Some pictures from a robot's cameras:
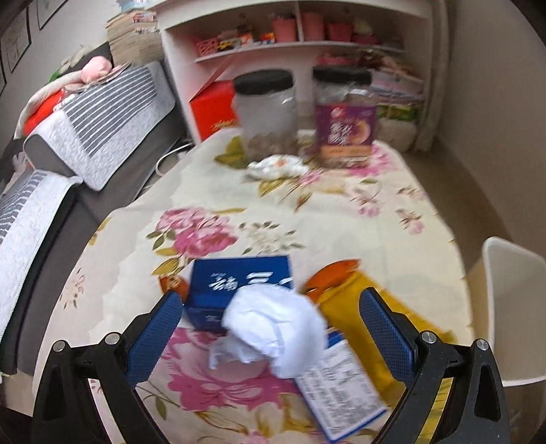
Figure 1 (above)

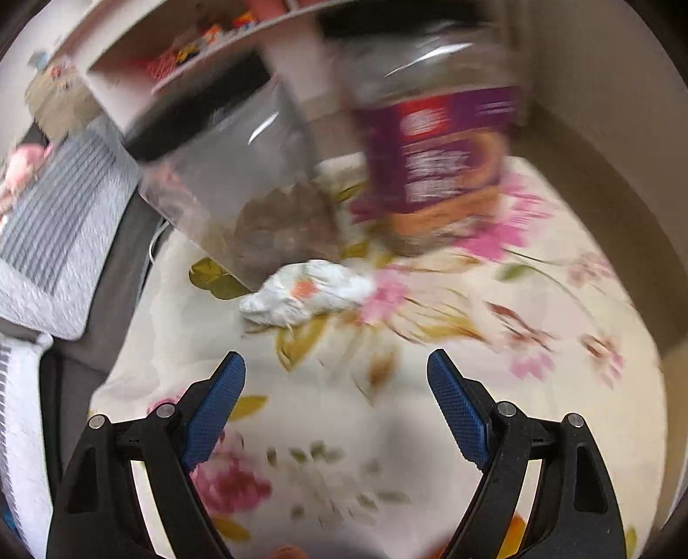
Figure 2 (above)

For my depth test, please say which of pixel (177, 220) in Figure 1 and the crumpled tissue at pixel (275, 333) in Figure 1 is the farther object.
pixel (177, 220) in Figure 1
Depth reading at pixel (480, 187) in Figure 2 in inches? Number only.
5.7
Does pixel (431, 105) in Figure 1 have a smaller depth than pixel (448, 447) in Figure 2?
no
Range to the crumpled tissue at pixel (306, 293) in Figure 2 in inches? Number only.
6.6
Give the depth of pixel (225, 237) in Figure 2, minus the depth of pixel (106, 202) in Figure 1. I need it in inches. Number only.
-18.2
